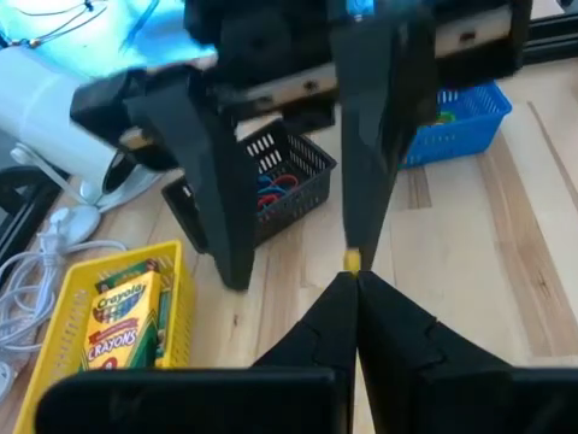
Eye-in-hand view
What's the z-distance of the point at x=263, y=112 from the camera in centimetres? About 17.4 centimetres
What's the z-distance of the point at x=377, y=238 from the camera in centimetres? About 12.5 centimetres
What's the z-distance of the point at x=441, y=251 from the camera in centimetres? About 34.6 centimetres
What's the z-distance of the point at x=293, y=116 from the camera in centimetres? About 17.8 centimetres
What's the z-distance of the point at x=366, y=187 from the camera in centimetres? About 11.8 centimetres
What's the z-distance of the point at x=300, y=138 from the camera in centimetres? About 42.0 centimetres
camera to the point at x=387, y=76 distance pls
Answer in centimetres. About 12.0 centimetres
